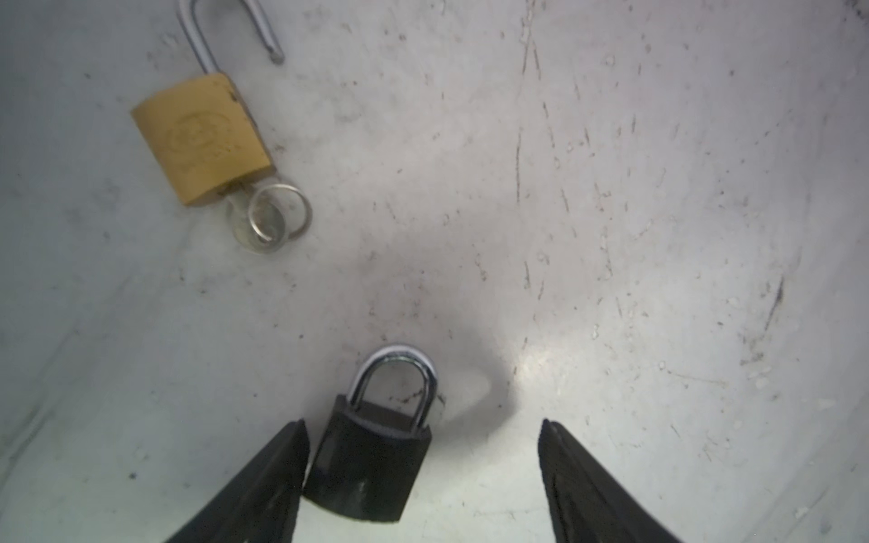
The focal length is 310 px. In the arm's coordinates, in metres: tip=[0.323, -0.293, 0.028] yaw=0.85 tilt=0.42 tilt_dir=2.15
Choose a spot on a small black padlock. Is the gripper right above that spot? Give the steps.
Small black padlock: pixel (371, 456)
Spot straight below the gripper: (424, 443)
Offset right in the image ≈ -0.015 m
Offset up in the image ≈ -0.001 m
Image right, in the arm's axes = (cos(yaw), sin(yaw)) = (cos(0.85), sin(0.85)) = (0.660, 0.751)
Image up, in the arm's axes = (-sin(yaw), cos(yaw)) = (-0.751, 0.660)
Move = offset right * image right + offset up * image up = -0.015 * (0.660, 0.751) + (-0.001) * (-0.751, 0.660) = (-0.009, -0.012) m
Target = tip + move = (0.323, -0.293) + (-0.009, -0.012) = (0.314, -0.305) m
Distance to move = sqrt((-0.009)^2 + (-0.012)^2) = 0.015 m
Lined up (within 0.02 m)? 0.015 < 0.02, so yes
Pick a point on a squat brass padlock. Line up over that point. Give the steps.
Squat brass padlock: pixel (202, 140)
Spot straight below the gripper: (424, 443)
Offset right in the image ≈ -0.056 m
Offset up in the image ≈ 0.082 m
Image right, in the arm's axes = (cos(yaw), sin(yaw)) = (cos(0.85), sin(0.85)) = (0.660, 0.751)
Image up, in the arm's axes = (-sin(yaw), cos(yaw)) = (-0.751, 0.660)
Move = offset right * image right + offset up * image up = -0.056 * (0.660, 0.751) + 0.082 * (-0.751, 0.660) = (-0.099, 0.012) m
Target = tip + move = (0.323, -0.293) + (-0.099, 0.012) = (0.224, -0.281) m
Distance to move = sqrt((-0.099)^2 + 0.012^2) = 0.100 m
Lined up to begin with (within 0.02 m)? 0.100 >= 0.02, so no
